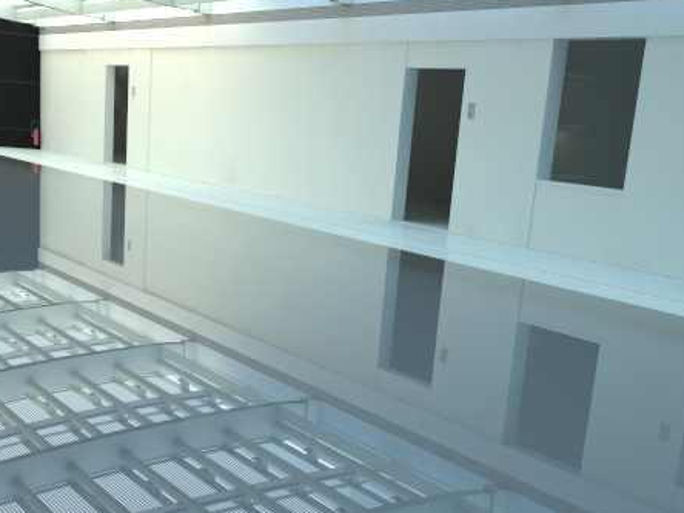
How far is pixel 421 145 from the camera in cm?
3017

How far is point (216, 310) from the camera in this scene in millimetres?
10783

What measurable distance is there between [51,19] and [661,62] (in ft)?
83.6

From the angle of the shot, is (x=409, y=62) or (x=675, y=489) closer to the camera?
(x=675, y=489)

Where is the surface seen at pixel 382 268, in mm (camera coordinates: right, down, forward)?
(442, 144, 15118)

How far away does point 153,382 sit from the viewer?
764cm

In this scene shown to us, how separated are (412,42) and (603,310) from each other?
996cm

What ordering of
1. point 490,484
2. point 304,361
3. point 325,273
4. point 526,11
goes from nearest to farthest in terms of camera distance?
point 490,484
point 304,361
point 325,273
point 526,11

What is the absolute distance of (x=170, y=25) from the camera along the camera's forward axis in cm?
3123

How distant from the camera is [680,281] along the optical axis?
1606 centimetres

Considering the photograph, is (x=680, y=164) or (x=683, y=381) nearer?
(x=683, y=381)

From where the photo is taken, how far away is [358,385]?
8067mm

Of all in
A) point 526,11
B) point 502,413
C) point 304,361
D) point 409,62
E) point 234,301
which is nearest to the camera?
point 502,413

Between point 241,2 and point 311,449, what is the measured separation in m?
22.3

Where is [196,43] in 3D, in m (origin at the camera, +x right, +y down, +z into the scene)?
(-3.02, -4.20, 29.88)

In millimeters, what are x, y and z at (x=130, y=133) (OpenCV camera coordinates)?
(-5018, -2789, 33670)

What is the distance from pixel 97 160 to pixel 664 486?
30871 mm

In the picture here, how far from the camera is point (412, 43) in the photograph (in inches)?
871

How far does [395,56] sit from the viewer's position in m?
22.6

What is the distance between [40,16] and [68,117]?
258 cm

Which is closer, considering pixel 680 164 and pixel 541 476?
pixel 541 476

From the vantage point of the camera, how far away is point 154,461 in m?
5.86

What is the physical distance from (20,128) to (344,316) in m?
31.0
